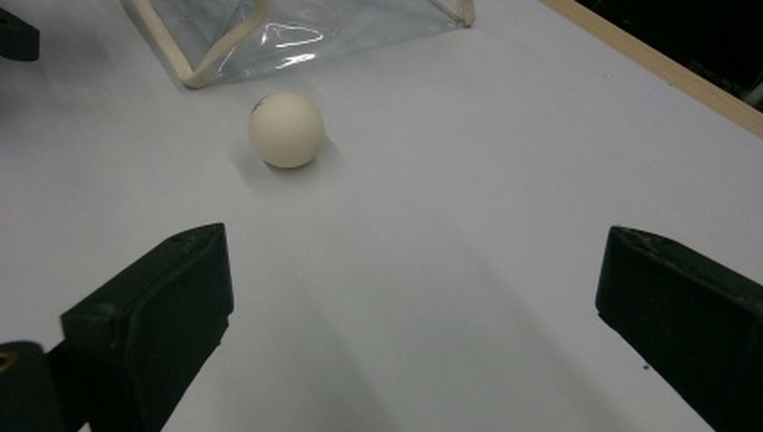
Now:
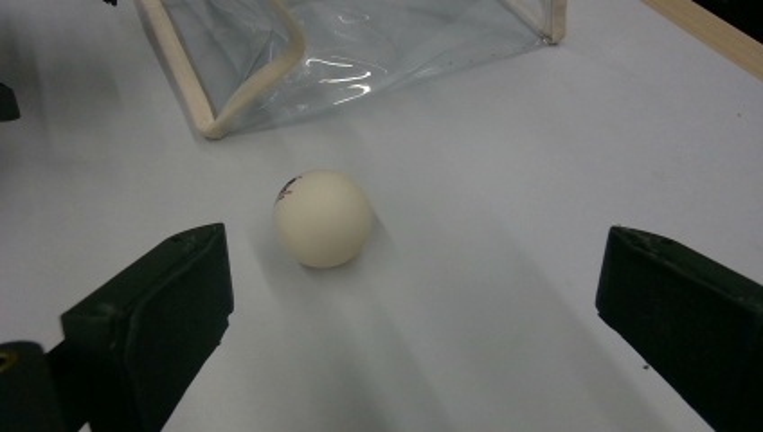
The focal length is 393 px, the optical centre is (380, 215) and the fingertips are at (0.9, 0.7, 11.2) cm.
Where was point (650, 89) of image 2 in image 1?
[542, 58]
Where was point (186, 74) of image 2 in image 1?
[166, 40]
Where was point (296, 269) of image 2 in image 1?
[266, 172]
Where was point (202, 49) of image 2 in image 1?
[177, 24]
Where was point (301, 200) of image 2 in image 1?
[270, 111]
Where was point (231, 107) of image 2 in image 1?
[208, 59]
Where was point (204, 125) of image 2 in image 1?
[185, 75]
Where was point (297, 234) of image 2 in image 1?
[266, 139]
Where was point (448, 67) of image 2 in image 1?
[383, 40]
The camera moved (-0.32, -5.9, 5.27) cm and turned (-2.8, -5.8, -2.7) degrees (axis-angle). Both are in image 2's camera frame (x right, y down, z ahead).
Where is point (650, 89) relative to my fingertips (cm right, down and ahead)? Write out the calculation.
In image 1: (542, 58)
Lens distortion: small
Corrected for the turn = (542, 58) rotated by (2.8, 5.8, 2.7) degrees = (603, 36)
Disparity in y = 36 − 89 = -53 px
Pixels from centre = 36 − 215 = -179 px
Depth = (focal length × move down − pixels from centre × move ahead) ÷ disparity = (393 × (-5.9) − (-179) × 5.27) ÷ (-53) = (-2318.7 − (-943.33)) ÷ (-53) = -1375.37 ÷ (-53) = 26.0 cm
Right of the camera ≈ 18.1 cm
Down from the camera ≈ -8.5 cm
Offset = (right, down, depth) − fingertips = (18.1, -8.5, 26.0) − (0.9, 0.7, 11.2) = (17.2, -9.2, 14.8) cm
Between the fingers? no
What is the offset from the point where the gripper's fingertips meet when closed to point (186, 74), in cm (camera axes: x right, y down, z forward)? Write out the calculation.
In image 1: (166, 40)
Lens distortion: small
Corrected for the turn = (166, 40) rotated by (2.8, 5.8, 2.7) degrees = (219, 17)
Disparity in y = 17 − 74 = -57 px
Pixels from centre = 17 − 215 = -198 px
Depth = (focal length × move down − pixels from centre × move ahead) ÷ disparity = (393 × (-5.9) − (-198) × 5.27) ÷ (-57) = (-2318.7 − (-1043.46)) ÷ (-57) = -1275.24 ÷ (-57) = 22.4 cm
Right of the camera ≈ -11.2 cm
Down from the camera ≈ -8.1 cm
Offset = (right, down, depth) − fingertips = (-11.2, -8.1, 22.4) − (0.9, 0.7, 11.2) = (-12.1, -8.8, 11.2) cm
Between the fingers? no
